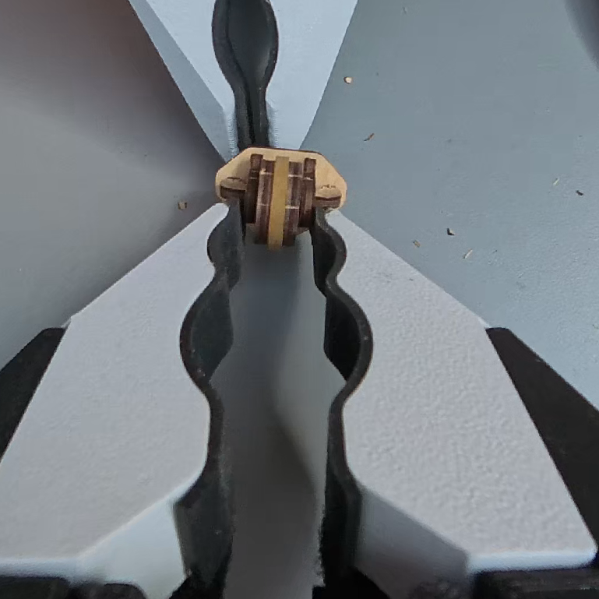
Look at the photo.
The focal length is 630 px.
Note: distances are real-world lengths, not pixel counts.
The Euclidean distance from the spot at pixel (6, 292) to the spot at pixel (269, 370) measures 7.3cm.
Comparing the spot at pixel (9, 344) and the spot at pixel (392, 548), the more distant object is the spot at pixel (9, 344).
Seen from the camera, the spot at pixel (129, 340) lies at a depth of 9.2cm.
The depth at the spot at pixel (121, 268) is 16.5cm.
